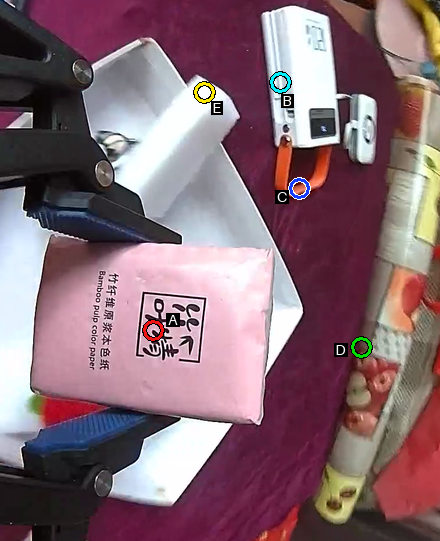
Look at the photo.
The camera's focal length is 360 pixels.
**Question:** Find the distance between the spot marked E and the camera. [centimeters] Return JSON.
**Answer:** {"estimate_cm": 18.4}

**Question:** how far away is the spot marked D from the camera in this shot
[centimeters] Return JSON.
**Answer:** {"estimate_cm": 57.4}

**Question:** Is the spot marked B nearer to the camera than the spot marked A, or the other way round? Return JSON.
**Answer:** {"estimate": "spot marked A"}

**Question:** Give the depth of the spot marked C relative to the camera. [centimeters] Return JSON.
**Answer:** {"estimate_cm": 37.3}

